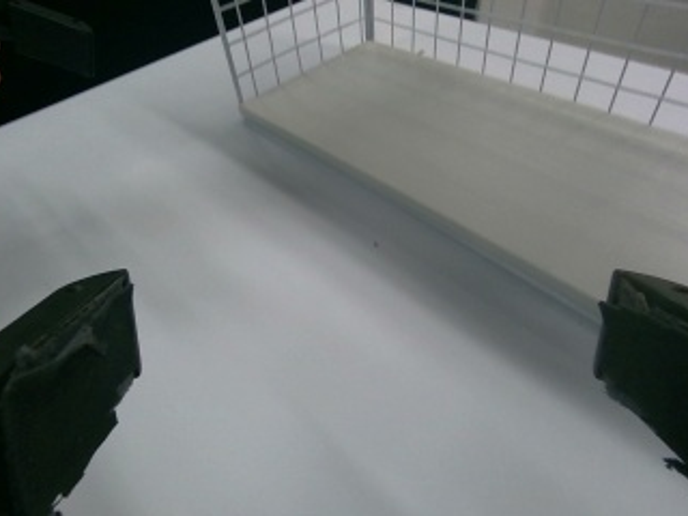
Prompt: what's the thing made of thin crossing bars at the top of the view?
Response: a wire grid rack

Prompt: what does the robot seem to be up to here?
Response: moving its open gripper over a table

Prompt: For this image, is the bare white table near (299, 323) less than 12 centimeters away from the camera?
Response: no

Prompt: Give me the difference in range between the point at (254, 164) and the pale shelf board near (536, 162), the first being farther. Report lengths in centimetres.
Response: Estimated 5.6 centimeters.

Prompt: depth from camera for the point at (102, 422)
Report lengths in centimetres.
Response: That's 7.0 centimeters.

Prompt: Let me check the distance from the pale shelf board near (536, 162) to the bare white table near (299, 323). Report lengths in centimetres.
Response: roughly 17.6 centimeters

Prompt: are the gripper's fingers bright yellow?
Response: no, the gripper's fingers are dark, almost black.

